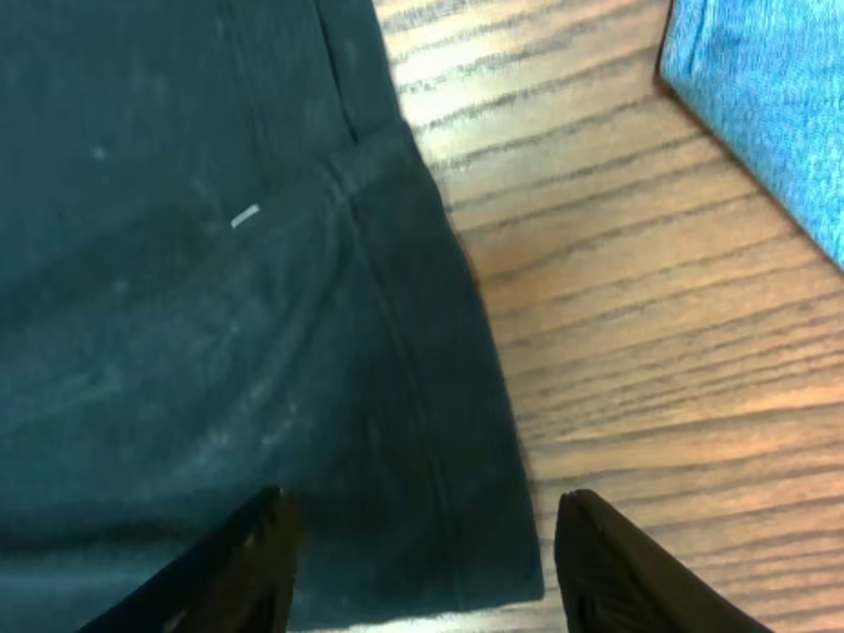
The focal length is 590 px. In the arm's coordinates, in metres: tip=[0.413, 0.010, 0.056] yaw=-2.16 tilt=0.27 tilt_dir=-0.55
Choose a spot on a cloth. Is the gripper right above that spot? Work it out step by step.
Cloth: pixel (168, 330)
Spot straight below the gripper: (427, 396)
Error right in the image ≈ -0.070 m
Error up in the image ≈ 0.017 m
Image right, in the arm's axes = (cos(yaw), sin(yaw)) = (cos(-2.16), sin(-2.16)) = (-0.556, -0.831)
Image up, in the arm's axes = (-sin(yaw), cos(yaw)) = (0.831, -0.556)
Move = error right * image right + error up * image up = -0.070 * (-0.556, -0.831) + 0.017 * (0.831, -0.556) = (0.053, 0.049) m
Target = tip + move = (0.413, 0.010) + (0.053, 0.049) = (0.466, 0.059) m
Length of the move = sqrt(0.053^2 + 0.049^2) = 0.072 m
Lined up (within 0.02 m)? 0.072 >= 0.02, so no
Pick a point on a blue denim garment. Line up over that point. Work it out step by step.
Blue denim garment: pixel (843, 75)
Spot straight below the gripper: (427, 396)
Error right in the image ≈ 0.091 m
Error up in the image ≈ 0.079 m
Image right, in the arm's axes = (cos(yaw), sin(yaw)) = (cos(-2.16), sin(-2.16)) = (-0.556, -0.831)
Image up, in the arm's axes = (-sin(yaw), cos(yaw)) = (0.831, -0.556)
Move = error right * image right + error up * image up = 0.091 * (-0.556, -0.831) + 0.079 * (0.831, -0.556) = (0.015, -0.120) m
Target = tip + move = (0.413, 0.010) + (0.015, -0.120) = (0.428, -0.110) m
Length of the move = sqrt(0.015^2 + (-0.120)^2) = 0.121 m
Lined up already (within 0.02 m)? 0.121 >= 0.02, so no
